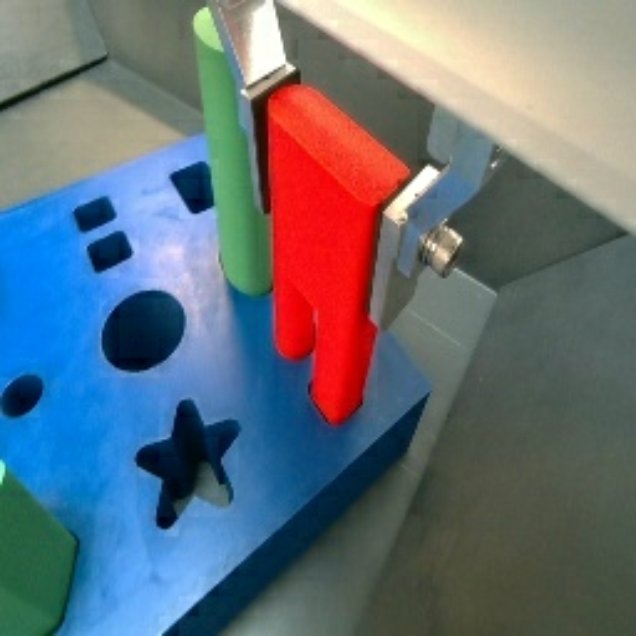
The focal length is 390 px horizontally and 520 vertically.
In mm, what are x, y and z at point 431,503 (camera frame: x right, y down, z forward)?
(63, 73, 202)

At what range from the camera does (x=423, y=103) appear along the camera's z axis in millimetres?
283

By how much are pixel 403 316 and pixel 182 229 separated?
0.161 meters

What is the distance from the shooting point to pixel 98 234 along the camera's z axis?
242 millimetres

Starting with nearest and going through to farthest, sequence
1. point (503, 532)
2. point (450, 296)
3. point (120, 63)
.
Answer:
point (503, 532) < point (450, 296) < point (120, 63)

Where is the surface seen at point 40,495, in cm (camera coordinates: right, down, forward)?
(-11.3, 5.6, 16.2)

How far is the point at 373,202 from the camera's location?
0.359 ft

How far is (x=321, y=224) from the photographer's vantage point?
0.129m

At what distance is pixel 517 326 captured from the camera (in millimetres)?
251

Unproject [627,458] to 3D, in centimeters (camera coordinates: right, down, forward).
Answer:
(12.5, 4.1, 15.1)

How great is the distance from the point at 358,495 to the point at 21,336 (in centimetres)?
19.1

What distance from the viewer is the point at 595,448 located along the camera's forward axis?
16.2 centimetres

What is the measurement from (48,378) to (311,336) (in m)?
0.131

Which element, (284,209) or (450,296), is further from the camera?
(450,296)

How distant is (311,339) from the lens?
0.643ft

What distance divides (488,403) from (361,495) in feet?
0.272

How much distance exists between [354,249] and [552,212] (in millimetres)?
210

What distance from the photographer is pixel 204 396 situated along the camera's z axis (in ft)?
0.620

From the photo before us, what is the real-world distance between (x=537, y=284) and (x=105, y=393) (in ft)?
0.896

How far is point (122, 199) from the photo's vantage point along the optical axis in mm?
261

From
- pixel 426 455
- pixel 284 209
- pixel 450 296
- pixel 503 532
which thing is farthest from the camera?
pixel 450 296

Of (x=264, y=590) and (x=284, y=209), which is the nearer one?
(x=284, y=209)
